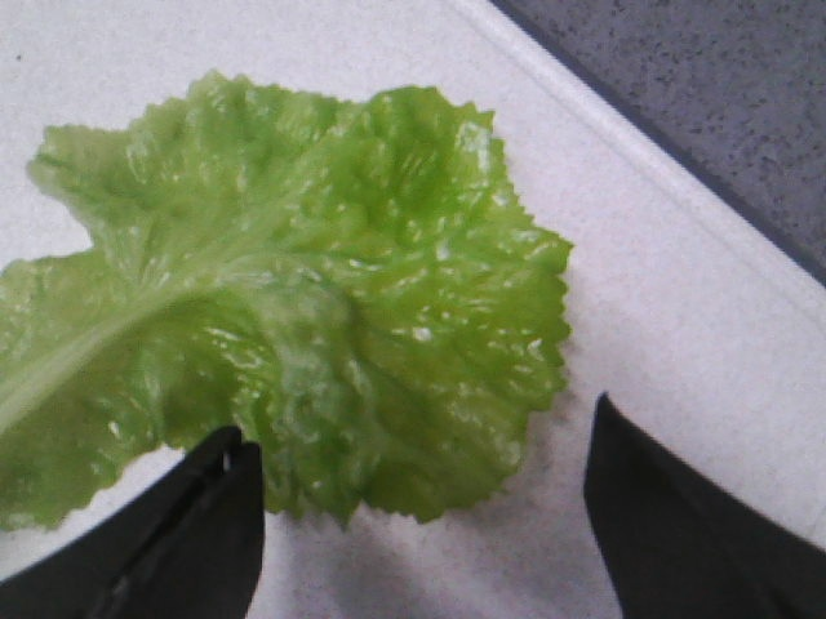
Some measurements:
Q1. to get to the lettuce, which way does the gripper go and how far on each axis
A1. Left: 2.2 cm, up: 2.6 cm, forward: 3.3 cm.

